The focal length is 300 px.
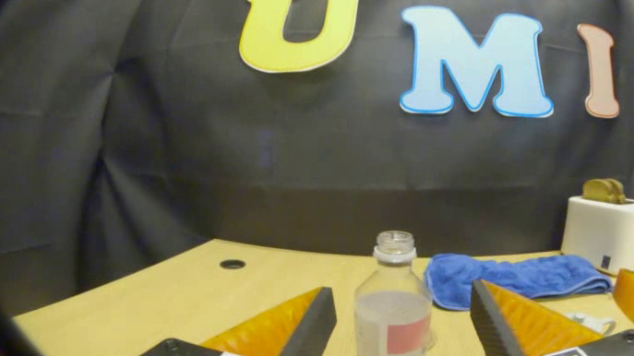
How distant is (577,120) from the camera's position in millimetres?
455

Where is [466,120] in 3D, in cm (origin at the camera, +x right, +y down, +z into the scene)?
(29.8, -13.3, 52.9)

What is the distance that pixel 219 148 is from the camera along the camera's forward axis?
66.5 cm

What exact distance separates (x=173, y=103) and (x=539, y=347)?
2.716 feet

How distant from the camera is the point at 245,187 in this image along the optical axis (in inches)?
25.85

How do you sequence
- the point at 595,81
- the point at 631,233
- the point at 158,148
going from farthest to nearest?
the point at 158,148 → the point at 595,81 → the point at 631,233

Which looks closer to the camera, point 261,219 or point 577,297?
point 577,297

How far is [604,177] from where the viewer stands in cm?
44.3

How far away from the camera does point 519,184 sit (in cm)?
50.7

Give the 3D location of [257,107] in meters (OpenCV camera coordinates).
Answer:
(-0.139, -0.174, 0.635)

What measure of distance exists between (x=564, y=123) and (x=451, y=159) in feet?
0.946

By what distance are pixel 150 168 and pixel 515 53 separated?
0.963 meters

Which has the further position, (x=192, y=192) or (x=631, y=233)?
(x=192, y=192)

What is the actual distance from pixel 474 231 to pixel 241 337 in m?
0.568

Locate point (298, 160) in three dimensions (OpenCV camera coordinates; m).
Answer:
(-0.039, -0.042, 0.618)

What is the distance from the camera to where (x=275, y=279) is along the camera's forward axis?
0.505m

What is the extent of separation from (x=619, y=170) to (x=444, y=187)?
0.478 m

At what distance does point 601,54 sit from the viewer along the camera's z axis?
1.345 feet

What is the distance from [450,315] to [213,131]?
0.633 meters

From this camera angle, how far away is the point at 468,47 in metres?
0.509

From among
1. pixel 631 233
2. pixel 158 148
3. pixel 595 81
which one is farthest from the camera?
pixel 158 148

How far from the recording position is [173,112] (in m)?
0.697
